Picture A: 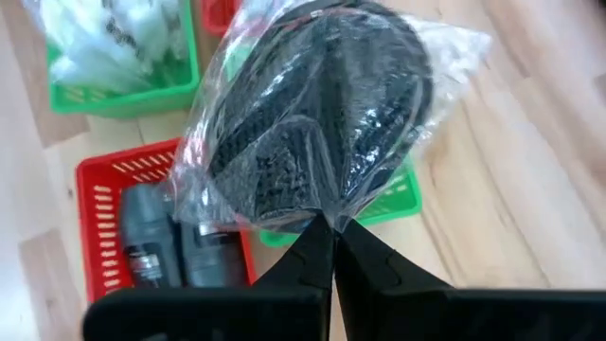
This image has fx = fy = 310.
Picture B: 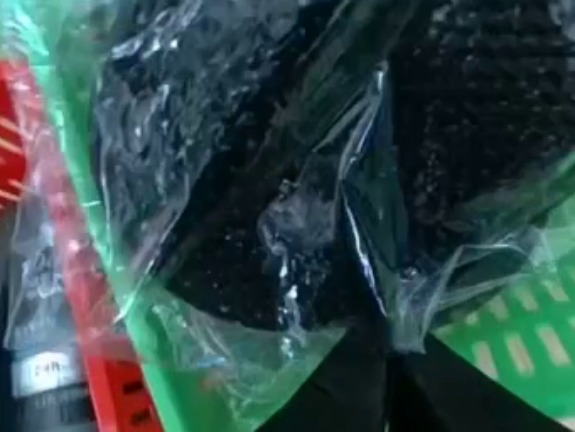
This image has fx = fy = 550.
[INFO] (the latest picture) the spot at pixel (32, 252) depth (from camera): 153 mm
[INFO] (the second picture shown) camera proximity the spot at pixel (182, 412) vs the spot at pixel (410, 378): the spot at pixel (410, 378)
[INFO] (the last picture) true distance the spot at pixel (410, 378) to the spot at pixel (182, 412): 50 mm
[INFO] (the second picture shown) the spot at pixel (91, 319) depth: 113 mm
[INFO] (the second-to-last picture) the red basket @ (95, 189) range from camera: 227 mm
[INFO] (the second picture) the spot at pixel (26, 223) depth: 156 mm
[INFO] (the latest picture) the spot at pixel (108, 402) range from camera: 112 mm
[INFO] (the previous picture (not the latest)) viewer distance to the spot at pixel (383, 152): 100 mm
